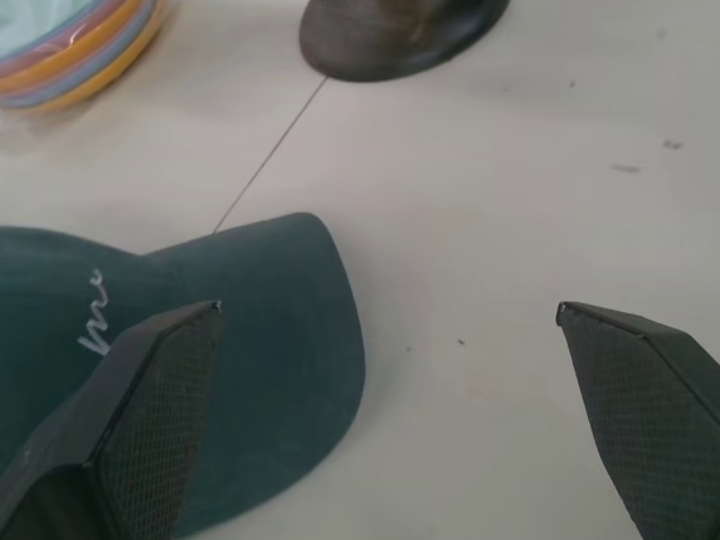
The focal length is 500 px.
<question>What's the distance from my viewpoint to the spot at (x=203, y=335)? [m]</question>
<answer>0.091 meters</answer>
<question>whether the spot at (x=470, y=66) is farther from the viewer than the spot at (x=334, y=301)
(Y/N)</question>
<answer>Y</answer>
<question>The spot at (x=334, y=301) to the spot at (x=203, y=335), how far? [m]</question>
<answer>0.148 meters</answer>
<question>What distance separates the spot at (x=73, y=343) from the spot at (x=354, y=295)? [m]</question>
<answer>0.130 meters</answer>
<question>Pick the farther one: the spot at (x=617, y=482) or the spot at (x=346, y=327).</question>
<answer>the spot at (x=346, y=327)</answer>
